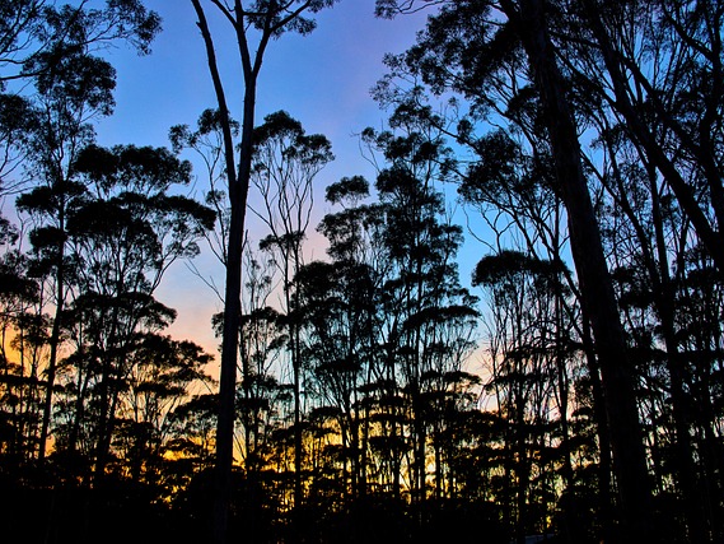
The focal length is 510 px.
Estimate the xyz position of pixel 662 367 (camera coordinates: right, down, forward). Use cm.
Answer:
(937, 298, 1605)

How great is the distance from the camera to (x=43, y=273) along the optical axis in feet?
63.0

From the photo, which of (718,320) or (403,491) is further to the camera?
(403,491)

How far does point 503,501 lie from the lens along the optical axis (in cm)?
1956

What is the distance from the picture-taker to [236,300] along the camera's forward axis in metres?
8.27

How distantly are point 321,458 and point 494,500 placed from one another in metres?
7.21

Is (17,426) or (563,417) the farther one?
(17,426)

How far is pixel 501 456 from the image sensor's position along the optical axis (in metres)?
19.6

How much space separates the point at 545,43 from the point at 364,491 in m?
16.9

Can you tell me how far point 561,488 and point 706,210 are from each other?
18.0 meters

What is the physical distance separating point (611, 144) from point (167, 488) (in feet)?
59.4

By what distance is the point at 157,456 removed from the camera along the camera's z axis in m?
20.6

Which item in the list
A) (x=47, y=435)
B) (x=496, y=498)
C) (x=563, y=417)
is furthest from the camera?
(x=496, y=498)

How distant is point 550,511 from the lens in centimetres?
2209

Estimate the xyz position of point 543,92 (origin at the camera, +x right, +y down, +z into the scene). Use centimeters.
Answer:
(162, -160, 457)

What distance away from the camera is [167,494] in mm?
18385

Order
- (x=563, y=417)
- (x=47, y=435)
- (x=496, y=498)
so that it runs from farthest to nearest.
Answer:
(x=496, y=498) > (x=47, y=435) > (x=563, y=417)

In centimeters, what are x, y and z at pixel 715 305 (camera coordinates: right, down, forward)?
(856, 80, 1246)

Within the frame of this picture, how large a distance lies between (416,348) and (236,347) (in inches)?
476

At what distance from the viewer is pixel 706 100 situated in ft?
27.3

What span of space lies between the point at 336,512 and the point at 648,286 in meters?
12.7

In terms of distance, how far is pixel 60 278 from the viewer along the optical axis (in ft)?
59.0
